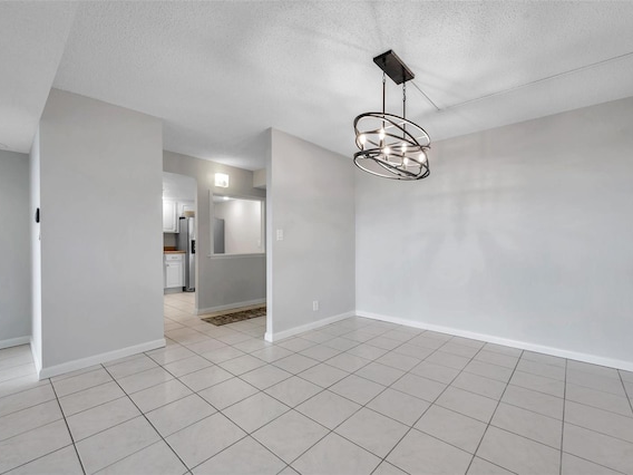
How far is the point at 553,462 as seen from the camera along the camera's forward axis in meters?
1.61

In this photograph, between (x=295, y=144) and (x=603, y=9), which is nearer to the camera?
(x=603, y=9)

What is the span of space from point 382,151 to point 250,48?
1.21 metres

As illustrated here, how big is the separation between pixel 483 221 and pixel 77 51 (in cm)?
425

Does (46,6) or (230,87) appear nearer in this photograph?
(46,6)

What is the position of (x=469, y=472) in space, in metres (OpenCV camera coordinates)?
(0.82, 1.25, 1.55)

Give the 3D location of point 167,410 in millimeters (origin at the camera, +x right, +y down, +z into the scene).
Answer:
(-1073, 1253, 2140)

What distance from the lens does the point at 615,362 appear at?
110 inches

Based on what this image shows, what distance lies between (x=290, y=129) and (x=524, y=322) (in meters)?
3.61

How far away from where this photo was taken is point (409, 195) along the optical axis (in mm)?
4258

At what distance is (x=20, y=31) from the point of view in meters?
1.64

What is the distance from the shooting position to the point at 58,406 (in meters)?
2.21

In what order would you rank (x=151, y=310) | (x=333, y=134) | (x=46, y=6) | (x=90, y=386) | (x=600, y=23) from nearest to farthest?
(x=46, y=6), (x=600, y=23), (x=90, y=386), (x=151, y=310), (x=333, y=134)

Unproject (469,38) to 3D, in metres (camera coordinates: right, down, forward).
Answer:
(1.06, -1.37, 1.99)

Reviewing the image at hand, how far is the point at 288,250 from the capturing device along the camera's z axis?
3.79m

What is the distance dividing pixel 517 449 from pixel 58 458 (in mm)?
2649

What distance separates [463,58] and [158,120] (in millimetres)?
3098

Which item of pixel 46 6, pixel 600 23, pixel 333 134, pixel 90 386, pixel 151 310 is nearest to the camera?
pixel 46 6

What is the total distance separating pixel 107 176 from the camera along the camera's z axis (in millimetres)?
2957

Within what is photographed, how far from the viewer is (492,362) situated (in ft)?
9.71

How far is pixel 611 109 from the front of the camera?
287cm

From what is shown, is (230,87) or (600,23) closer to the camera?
(600,23)

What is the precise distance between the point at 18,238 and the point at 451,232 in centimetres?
542
